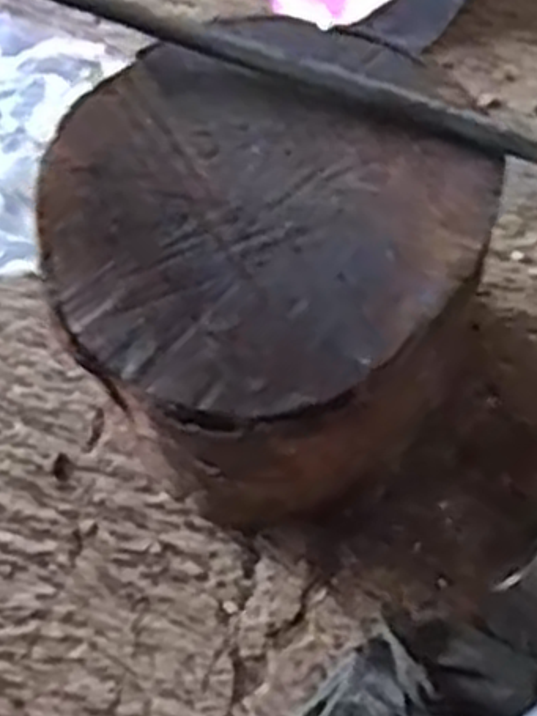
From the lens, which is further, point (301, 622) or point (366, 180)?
point (301, 622)

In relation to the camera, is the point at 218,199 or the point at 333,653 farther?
the point at 333,653

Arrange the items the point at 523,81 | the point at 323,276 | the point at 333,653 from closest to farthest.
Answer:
the point at 323,276
the point at 333,653
the point at 523,81

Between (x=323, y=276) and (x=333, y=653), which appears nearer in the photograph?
(x=323, y=276)

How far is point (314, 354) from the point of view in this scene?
1.403 feet

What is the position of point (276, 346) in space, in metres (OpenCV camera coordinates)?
(0.003, -0.004, 0.429)

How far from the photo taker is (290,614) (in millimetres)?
590

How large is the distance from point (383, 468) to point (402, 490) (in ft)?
0.083

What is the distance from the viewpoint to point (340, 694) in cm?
55.8

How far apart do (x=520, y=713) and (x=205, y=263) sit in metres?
0.282

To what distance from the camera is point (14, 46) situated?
739 millimetres

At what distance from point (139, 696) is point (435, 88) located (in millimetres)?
358

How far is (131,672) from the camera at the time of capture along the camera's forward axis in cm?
59.5

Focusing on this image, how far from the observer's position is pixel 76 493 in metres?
0.634

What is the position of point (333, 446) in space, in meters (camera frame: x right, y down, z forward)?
(0.030, 0.041, 0.499)

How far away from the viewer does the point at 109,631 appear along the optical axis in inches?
23.82

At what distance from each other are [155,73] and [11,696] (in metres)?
0.347

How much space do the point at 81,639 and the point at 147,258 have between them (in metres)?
0.255

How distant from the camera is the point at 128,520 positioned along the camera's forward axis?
24.59 inches

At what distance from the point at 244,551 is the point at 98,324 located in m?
0.212

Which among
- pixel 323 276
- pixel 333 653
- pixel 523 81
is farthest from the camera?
pixel 523 81

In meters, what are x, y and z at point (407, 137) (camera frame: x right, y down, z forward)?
(0.059, -0.094, 0.452)

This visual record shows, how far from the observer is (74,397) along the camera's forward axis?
65.0cm
